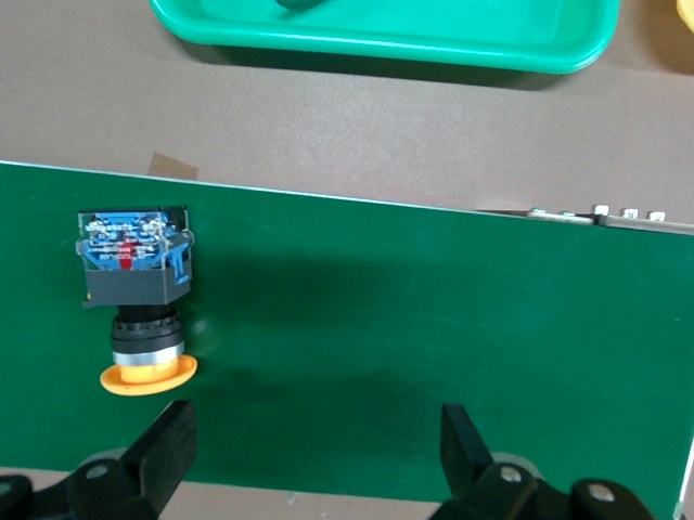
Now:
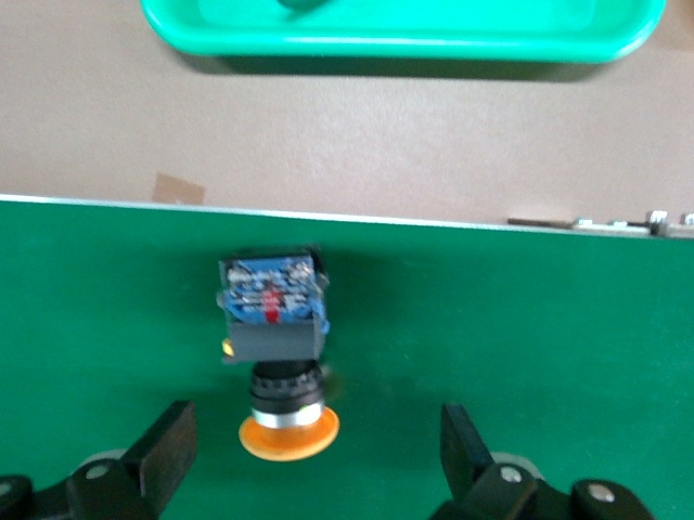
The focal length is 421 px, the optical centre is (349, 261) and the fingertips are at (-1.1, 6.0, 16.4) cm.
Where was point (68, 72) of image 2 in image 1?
[71, 52]
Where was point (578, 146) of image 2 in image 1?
[540, 148]
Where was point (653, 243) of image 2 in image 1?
[596, 231]
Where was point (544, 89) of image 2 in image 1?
[512, 95]
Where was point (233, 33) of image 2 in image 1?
[231, 25]
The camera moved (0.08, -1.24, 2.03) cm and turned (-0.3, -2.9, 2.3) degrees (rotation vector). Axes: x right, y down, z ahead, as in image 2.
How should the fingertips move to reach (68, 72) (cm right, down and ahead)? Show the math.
In image 1: (71, 52)
Lens distortion: small
Without the rotation = (71, 52) rotated by (0.3, 2.9, -2.3) degrees = (92, 67)
Shift in x = 92 − 68 = 24 px
Pixels from centre = 92 − 349 = -257 px
Depth = (focal length × move right − pixels from centre × move ahead) / shift = (421 × 0.08 − (-257) × 2.03) / 24 = (33.68 − (-521.71)) / 24 = 555.39 / 24 = 23.1 cm
Right of the camera ≈ -15.6 cm
Down from the camera ≈ -10.6 cm
Offset = (right, down, depth) − fingertips = (-15.6, -10.6, 23.1) − (-1.1, 6.0, 16.4) = (-14.5, -16.6, 6.7) cm
Between the fingers? no
